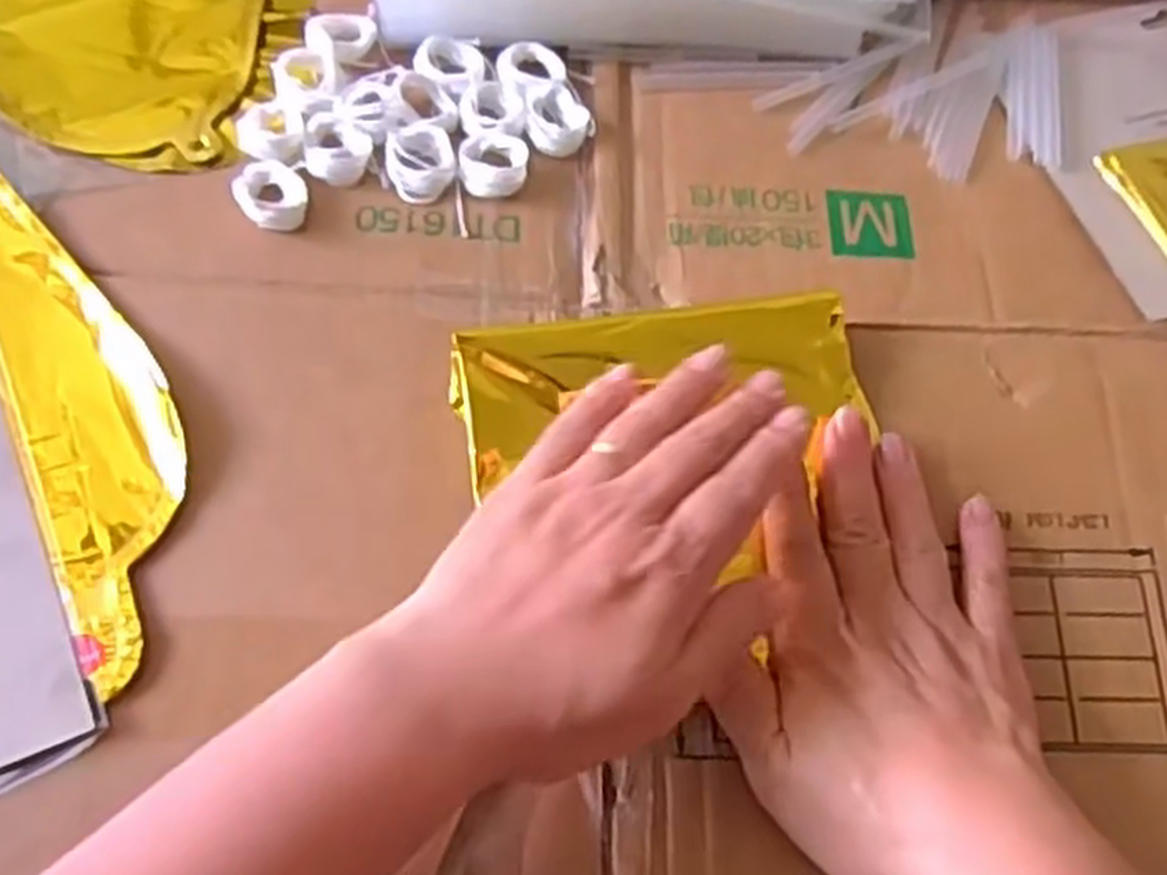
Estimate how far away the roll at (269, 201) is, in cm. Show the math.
Opposite edges: (232, 196), (309, 196)
Real size ≈ 2.9 cm
Size in pixels = 309 - 232 = 77 px
Focal length ≈ 1090 px
Depth = focal length * real size / size in pixels = 1090 * 2.9 / 77 = 41.1 cm
